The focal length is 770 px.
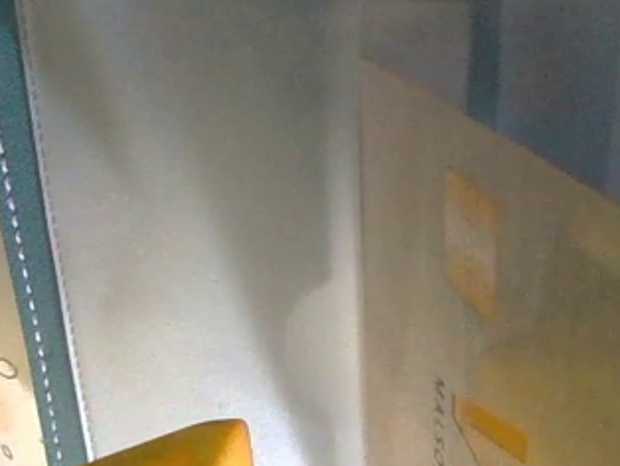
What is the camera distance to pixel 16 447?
16.2cm

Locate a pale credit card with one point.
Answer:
(555, 362)

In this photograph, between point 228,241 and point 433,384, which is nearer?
point 433,384

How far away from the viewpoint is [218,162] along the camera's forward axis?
0.10 metres

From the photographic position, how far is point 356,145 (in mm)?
90

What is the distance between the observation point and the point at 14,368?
151 mm

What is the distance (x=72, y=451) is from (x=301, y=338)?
60mm

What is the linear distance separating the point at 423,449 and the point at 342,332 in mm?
18

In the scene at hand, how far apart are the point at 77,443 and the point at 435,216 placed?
9.0 centimetres

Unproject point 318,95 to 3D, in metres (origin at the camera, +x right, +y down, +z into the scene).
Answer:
(0.001, -0.016, 0.090)

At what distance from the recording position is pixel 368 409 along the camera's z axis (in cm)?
10.3

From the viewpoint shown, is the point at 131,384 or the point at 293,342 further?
the point at 131,384

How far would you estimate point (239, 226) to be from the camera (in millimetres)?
104

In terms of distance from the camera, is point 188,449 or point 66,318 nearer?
point 188,449

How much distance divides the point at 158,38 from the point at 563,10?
0.05m

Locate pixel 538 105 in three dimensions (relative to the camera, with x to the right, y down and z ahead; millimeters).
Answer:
(24, -13, 77)

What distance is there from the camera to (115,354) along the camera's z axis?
126 mm

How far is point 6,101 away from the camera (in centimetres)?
11.8
